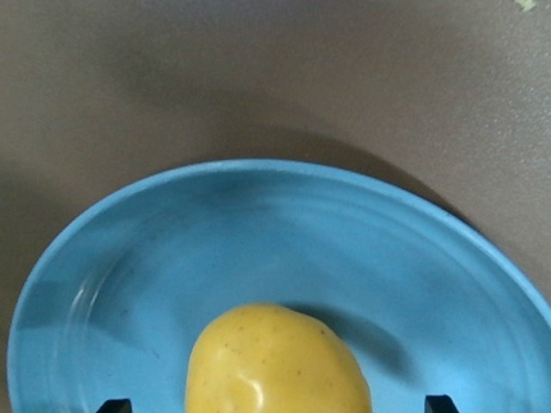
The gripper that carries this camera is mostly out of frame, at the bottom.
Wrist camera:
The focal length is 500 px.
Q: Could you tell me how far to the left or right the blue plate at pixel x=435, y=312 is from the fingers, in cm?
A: Right 5.1 centimetres.
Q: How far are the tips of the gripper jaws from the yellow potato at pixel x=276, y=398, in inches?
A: Approximately 1.3 inches.
